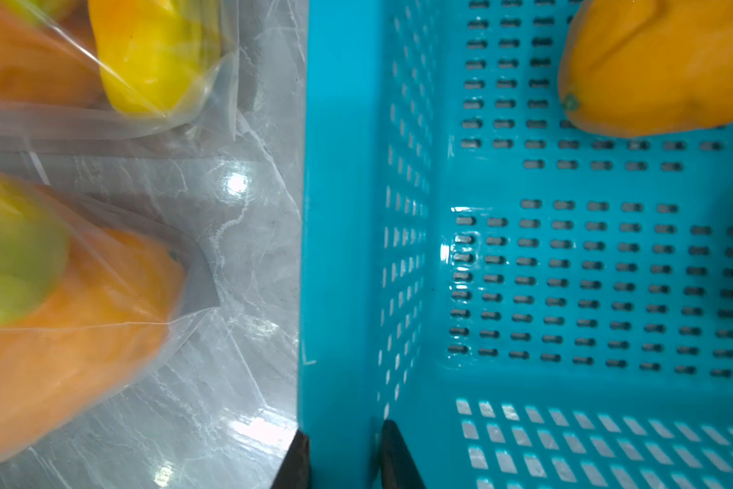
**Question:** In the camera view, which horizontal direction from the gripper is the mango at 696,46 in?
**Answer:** right

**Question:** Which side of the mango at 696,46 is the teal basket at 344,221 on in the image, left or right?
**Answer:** left

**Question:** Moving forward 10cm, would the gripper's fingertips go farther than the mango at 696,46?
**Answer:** yes

